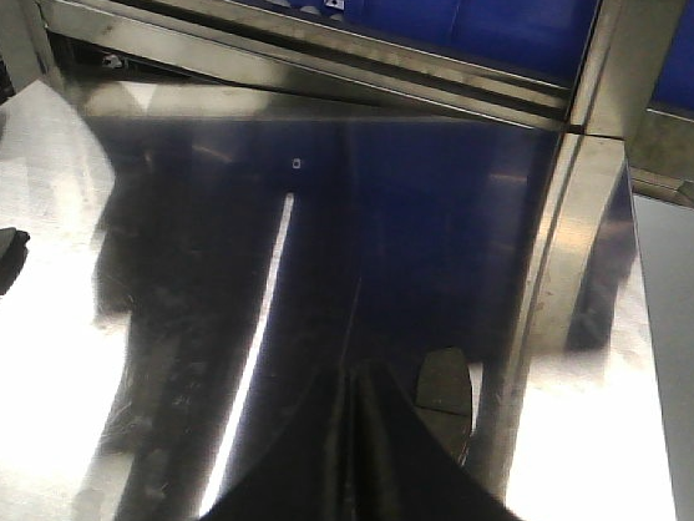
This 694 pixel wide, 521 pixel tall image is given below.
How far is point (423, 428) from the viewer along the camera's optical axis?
0.296 feet

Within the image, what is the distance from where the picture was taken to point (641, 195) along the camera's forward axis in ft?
2.299

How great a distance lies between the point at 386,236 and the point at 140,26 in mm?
373

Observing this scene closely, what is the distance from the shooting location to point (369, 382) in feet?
0.356

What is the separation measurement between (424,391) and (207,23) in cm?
49.4

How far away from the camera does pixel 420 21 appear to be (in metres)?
0.676

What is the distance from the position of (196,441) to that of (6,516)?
0.319 ft

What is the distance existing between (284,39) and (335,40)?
56 mm

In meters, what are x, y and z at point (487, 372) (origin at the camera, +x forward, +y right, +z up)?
(0.389, 0.089, -0.071)

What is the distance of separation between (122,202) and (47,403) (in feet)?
0.641

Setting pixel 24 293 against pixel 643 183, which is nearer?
pixel 24 293

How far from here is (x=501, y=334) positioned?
1.351 ft

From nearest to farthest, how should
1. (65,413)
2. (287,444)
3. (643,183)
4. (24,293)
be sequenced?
(287,444) → (65,413) → (24,293) → (643,183)

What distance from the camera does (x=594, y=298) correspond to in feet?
1.438

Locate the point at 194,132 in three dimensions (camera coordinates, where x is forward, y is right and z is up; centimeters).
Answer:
(59.4, -14.6, 12.3)

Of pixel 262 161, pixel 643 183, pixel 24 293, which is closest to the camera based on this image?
pixel 24 293

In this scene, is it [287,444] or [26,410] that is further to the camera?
[26,410]

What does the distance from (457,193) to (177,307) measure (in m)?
0.255

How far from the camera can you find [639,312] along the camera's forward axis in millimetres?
429

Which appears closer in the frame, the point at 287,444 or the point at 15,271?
the point at 287,444

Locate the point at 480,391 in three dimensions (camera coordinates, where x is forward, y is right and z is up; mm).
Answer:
(377, 82, -81)

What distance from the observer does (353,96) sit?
65.0 centimetres

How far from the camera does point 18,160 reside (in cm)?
55.1
